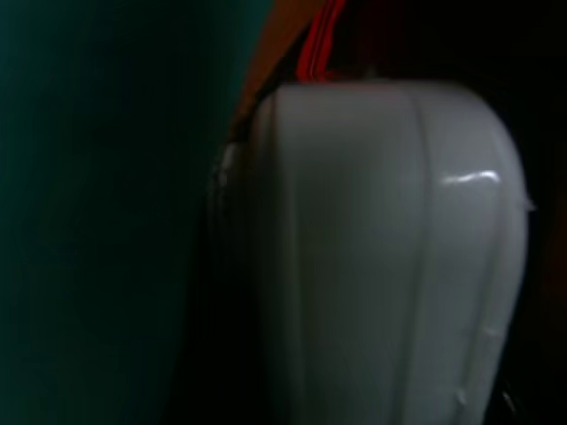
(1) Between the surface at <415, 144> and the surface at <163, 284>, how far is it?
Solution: Around 5.9 centimeters
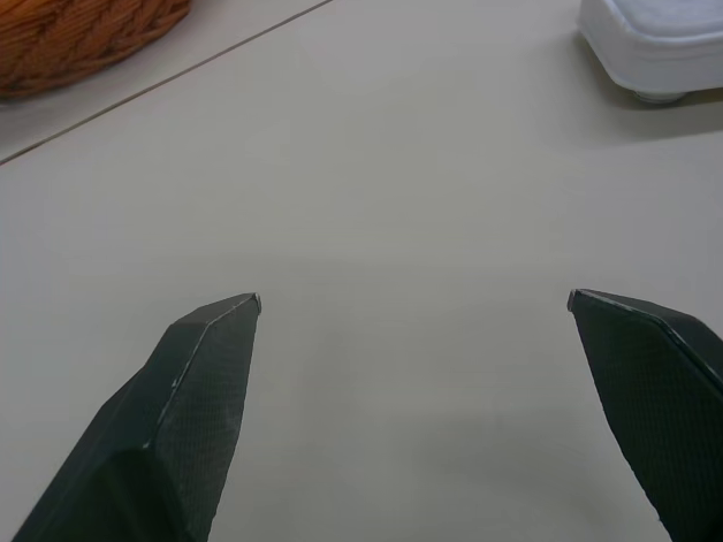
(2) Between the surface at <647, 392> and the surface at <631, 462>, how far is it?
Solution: Around 1.4 centimeters
